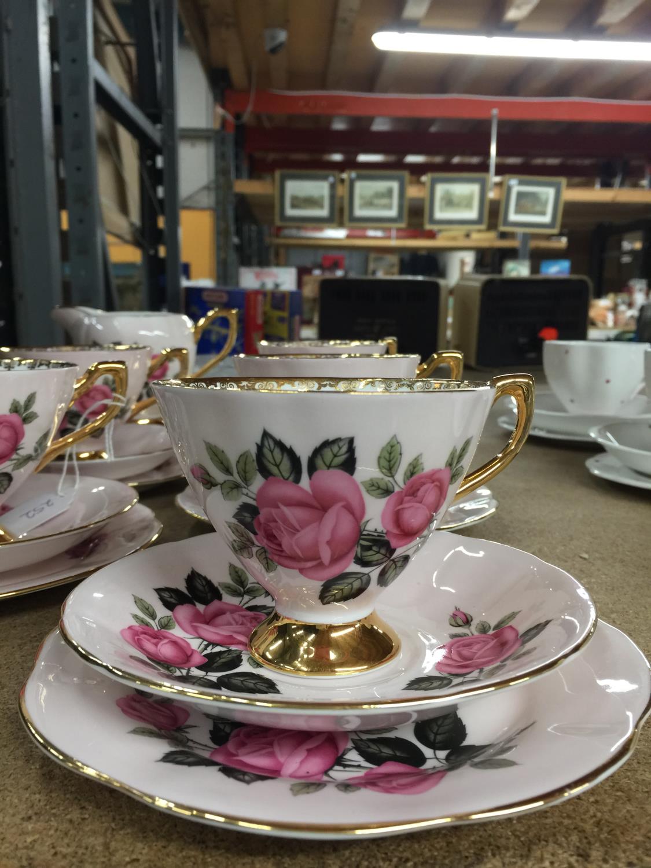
What is the maximum extent of the gold pedestal foot at pixel (322, 646) in centimetres? Return JSON.
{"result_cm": 4.0}
Work out how far the gold pedestal foot at pixel (322, 646) is from the camera's viewpoint. Report lengths in centimetres. Return JSON.
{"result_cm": 25.2}
